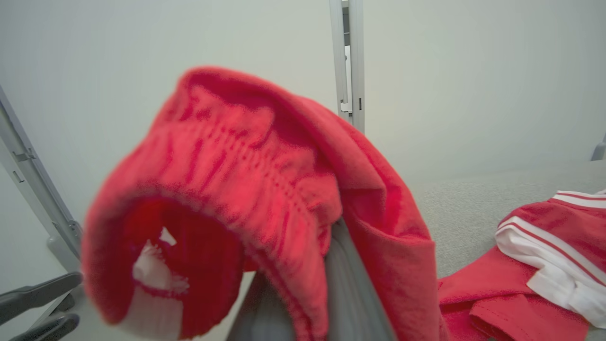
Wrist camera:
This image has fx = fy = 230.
The spot at pixel (383, 31) is at a depth of 626 mm.
The straight-line distance between the spot at pixel (316, 43) and the spot at pixel (416, 35) is 278 mm.
In camera coordinates, the spot at pixel (90, 94) has a depth of 637 mm.
